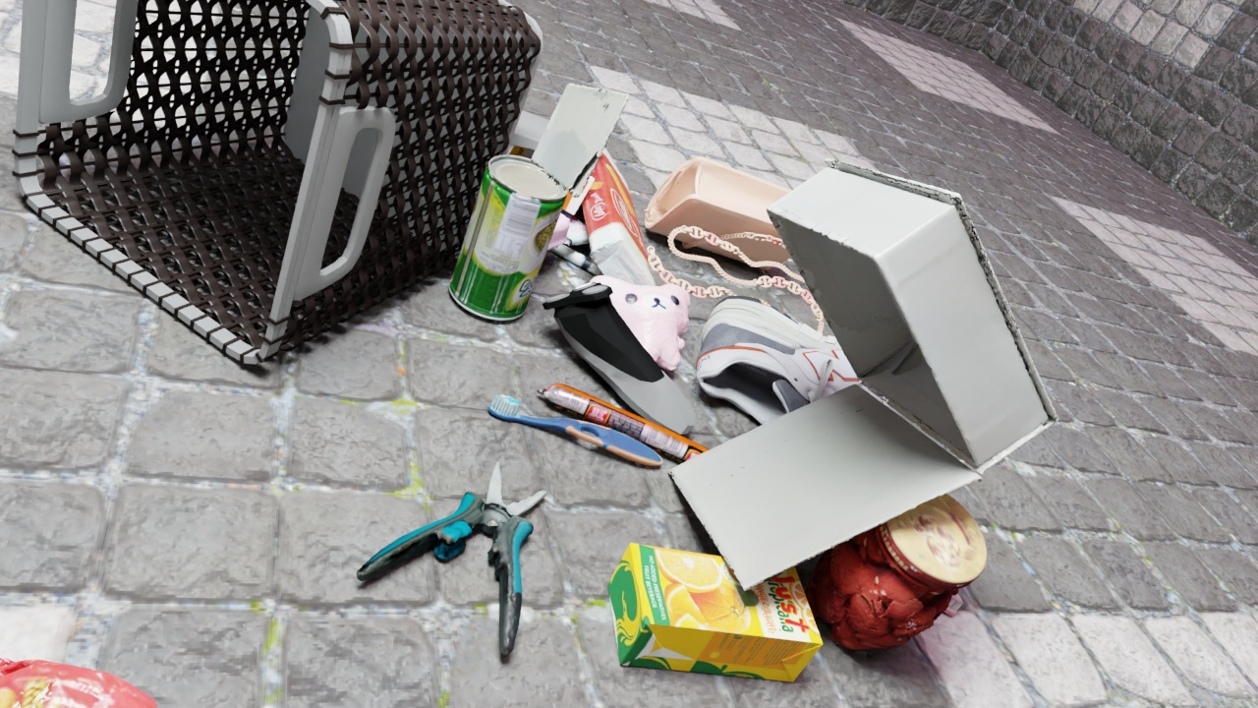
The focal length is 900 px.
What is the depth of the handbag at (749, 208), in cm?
92.9
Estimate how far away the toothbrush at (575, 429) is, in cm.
65.8
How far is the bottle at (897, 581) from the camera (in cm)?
59.3
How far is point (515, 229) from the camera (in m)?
0.698
